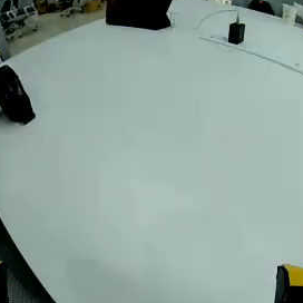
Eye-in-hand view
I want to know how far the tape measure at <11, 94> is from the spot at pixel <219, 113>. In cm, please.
Roughly 32.5 centimeters.
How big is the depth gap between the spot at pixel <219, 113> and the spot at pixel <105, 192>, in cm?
8.1 centimeters more distance.
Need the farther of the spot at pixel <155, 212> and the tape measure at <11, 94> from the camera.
Probably the tape measure at <11, 94>.
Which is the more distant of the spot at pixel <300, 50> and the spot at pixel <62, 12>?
Looks like the spot at pixel <62, 12>.
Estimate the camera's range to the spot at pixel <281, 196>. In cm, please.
22.8 centimeters.
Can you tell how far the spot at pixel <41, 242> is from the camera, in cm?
20.6 centimeters from the camera.
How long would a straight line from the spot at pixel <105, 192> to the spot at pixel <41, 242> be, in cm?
About 8.7 centimeters.
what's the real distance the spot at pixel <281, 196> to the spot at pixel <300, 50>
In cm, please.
They're about 48.8 centimeters apart.
